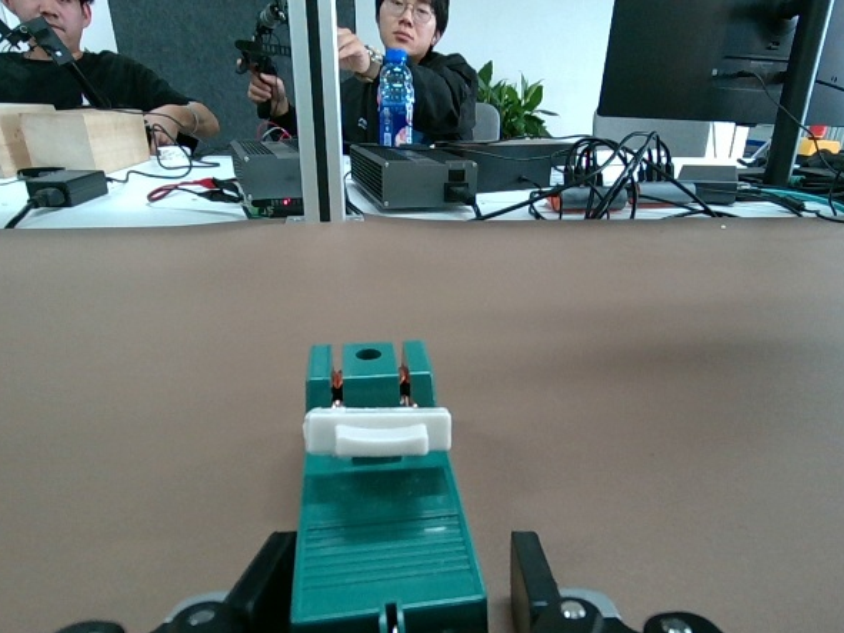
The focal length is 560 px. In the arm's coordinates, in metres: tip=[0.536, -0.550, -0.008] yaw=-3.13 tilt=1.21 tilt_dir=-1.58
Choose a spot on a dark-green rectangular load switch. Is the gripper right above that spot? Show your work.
Dark-green rectangular load switch: at (383, 536)
Where the gripper would land: (406, 558)
Error right in the picture ≈ -0.004 m
Error up in the picture ≈ -0.023 m, after correcting for the viewing angle (in raw pixels, the point is above the landing spot)
Picture right, in the arm's axes = (cos(yaw), sin(yaw)) = (cos(-3.13), sin(-3.13)) = (-1.000, -0.012)
Picture up, in the arm's axes = (-sin(yaw), cos(yaw)) = (0.012, -1.000)
Move = error right * picture right + error up * picture up = -0.004 * (-1.000, -0.012) + (-0.023) * (0.012, -1.000) = (0.004, 0.023) m
New position = tip + move = (0.536, -0.550) + (0.004, 0.023) = (0.540, -0.527) m
Length of the move = sqrt(0.004^2 + 0.023^2) = 0.023 m
Lined up (within 0.02 m)? 0.023 >= 0.02, so no
